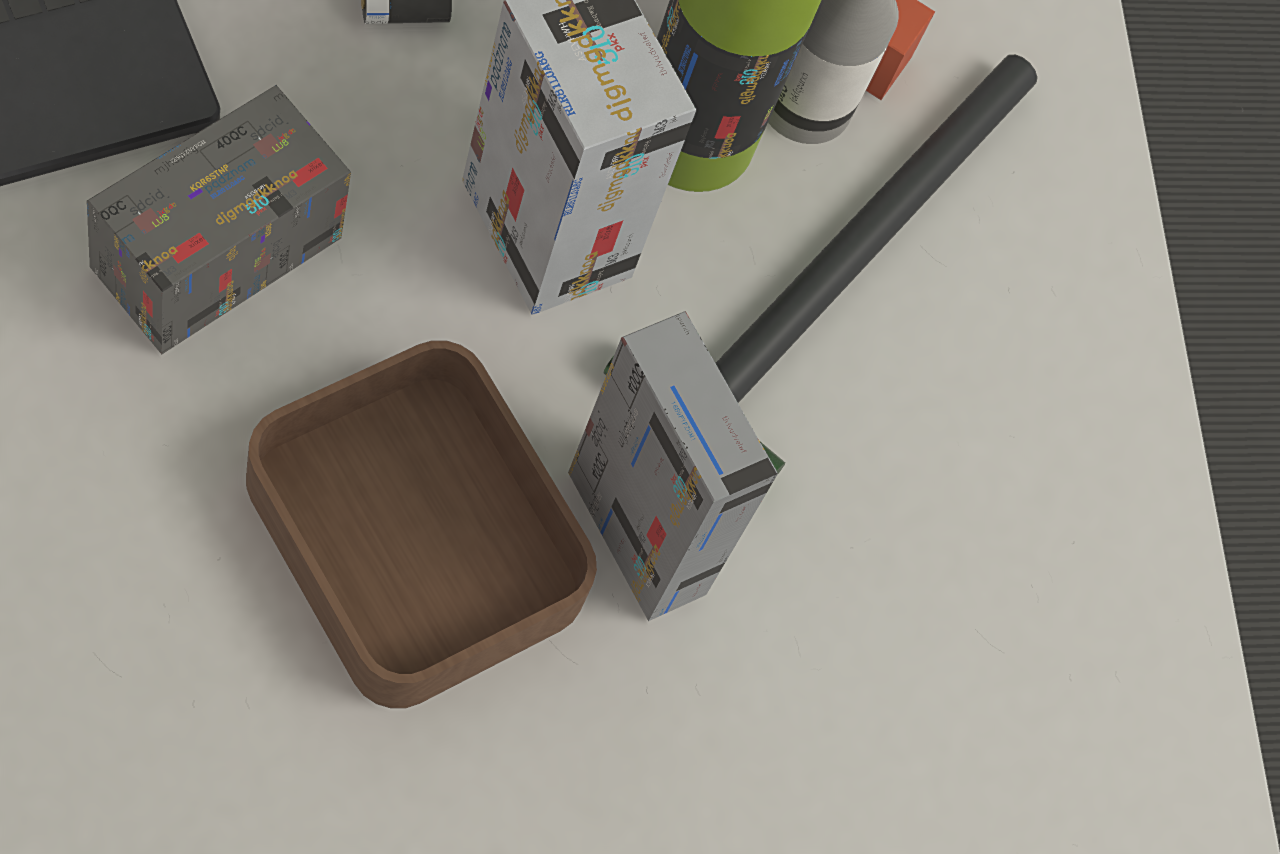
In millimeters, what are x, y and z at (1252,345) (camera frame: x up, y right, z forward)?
(81, 611, 2511)

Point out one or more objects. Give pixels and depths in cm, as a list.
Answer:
- box [217,218]: 132.2 cm

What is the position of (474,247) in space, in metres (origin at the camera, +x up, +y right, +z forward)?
(0.102, -0.094, 1.431)

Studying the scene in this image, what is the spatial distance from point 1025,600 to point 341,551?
0.38 metres

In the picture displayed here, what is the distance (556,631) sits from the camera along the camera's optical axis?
1.34 meters

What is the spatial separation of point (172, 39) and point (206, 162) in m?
0.14

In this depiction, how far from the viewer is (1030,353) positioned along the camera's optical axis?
1.47 m

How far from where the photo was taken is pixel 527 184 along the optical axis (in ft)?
4.41

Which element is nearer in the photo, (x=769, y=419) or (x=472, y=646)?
(x=472, y=646)

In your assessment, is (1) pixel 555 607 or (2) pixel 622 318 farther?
(2) pixel 622 318

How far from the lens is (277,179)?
4.388 ft

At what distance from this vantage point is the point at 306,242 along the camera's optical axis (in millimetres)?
1385

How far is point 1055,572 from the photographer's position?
55.65 inches

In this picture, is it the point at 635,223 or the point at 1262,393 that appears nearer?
the point at 635,223

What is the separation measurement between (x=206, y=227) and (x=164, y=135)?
0.391 feet

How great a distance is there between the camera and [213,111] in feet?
4.67

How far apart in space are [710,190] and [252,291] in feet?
0.91

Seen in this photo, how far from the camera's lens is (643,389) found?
48.34 inches
